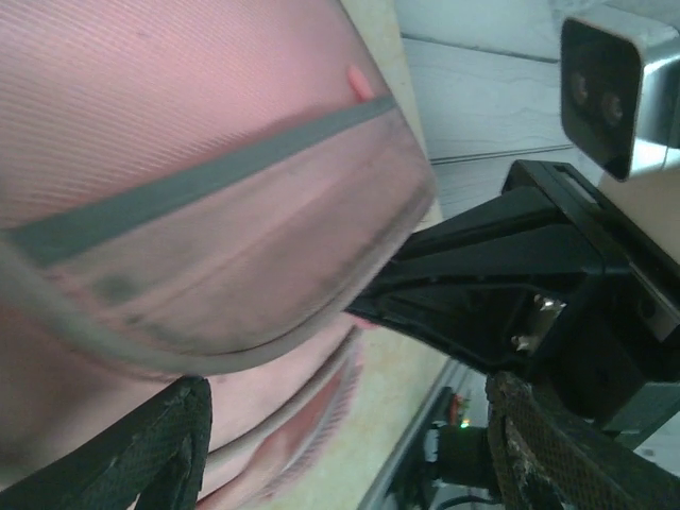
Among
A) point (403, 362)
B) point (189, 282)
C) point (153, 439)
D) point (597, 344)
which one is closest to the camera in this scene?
point (153, 439)

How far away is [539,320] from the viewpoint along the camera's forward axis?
0.13 meters

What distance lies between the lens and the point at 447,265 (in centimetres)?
13.4

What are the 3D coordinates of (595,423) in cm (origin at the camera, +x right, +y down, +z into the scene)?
(7.9, 5.2, 12.6)

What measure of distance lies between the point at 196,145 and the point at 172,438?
0.08 meters

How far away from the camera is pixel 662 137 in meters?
0.10

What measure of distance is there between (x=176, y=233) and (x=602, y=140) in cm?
12.2

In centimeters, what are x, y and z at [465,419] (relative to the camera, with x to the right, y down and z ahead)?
(18.3, 23.3, 58.9)

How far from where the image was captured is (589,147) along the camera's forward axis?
128 millimetres

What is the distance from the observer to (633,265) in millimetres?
119

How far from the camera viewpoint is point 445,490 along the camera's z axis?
1.565 feet

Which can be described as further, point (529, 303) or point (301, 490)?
point (301, 490)

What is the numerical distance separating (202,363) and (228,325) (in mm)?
12

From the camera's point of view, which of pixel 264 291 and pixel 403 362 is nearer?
pixel 264 291

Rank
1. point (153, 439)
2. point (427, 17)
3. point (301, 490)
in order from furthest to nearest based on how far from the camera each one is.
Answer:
point (427, 17) > point (301, 490) > point (153, 439)

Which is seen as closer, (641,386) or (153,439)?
(153,439)

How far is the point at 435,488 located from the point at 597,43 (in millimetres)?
469

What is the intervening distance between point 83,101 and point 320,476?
308mm

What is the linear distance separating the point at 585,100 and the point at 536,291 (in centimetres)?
5.8

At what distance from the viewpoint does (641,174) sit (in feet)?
0.36

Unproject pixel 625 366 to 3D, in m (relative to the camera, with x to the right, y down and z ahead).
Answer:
(0.081, 0.031, 0.117)

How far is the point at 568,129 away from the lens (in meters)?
0.14

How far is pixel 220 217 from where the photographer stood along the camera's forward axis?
0.12 meters
